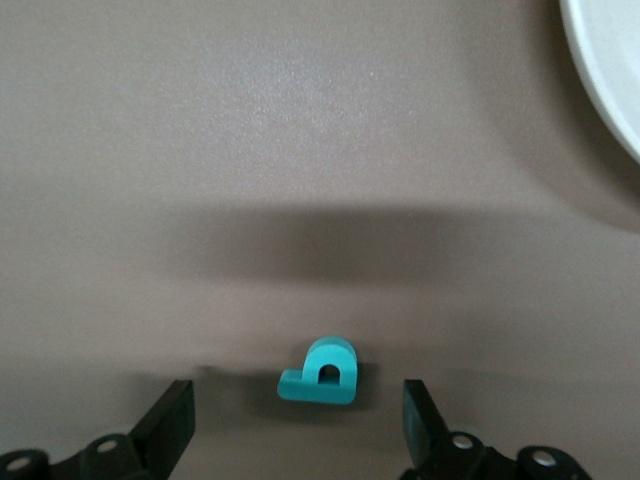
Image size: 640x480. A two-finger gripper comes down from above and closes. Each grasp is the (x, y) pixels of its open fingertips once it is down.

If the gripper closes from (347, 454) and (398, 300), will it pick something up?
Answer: No

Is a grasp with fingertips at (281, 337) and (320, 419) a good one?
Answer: Yes

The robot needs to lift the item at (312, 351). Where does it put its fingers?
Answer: [[254, 362], [381, 369]]

